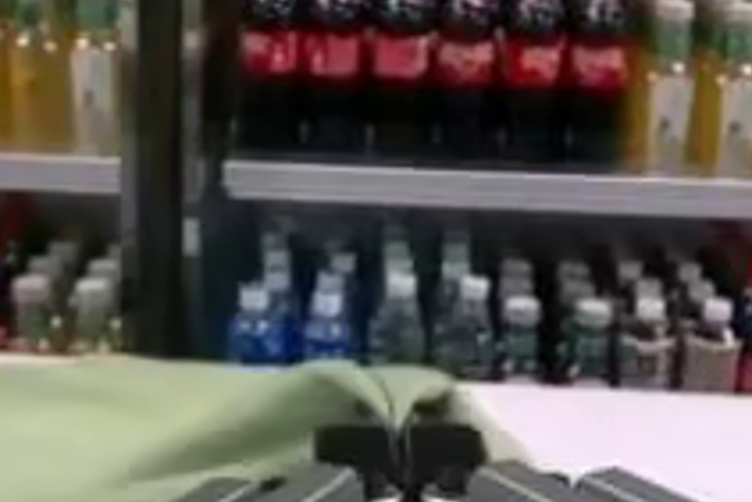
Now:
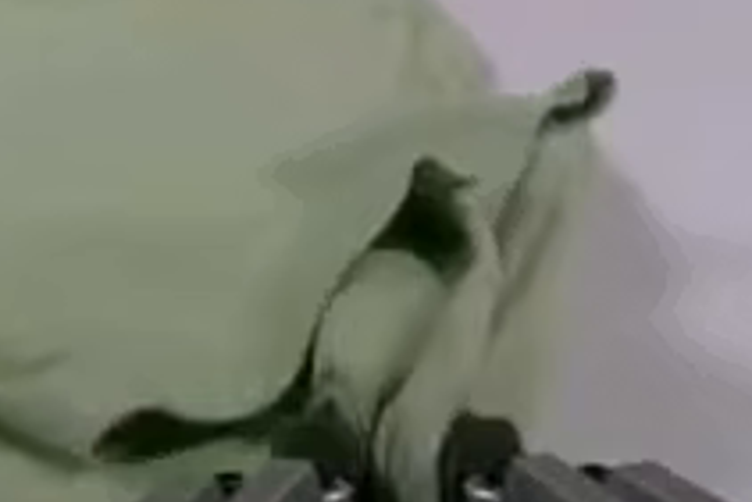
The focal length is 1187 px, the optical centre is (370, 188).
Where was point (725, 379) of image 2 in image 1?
out of view
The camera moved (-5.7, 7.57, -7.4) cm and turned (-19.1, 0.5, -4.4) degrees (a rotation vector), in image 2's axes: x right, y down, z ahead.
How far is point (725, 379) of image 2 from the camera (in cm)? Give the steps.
Same point in image 1: out of view, so can't triangulate
Estimated depth ≈ 32.0 cm
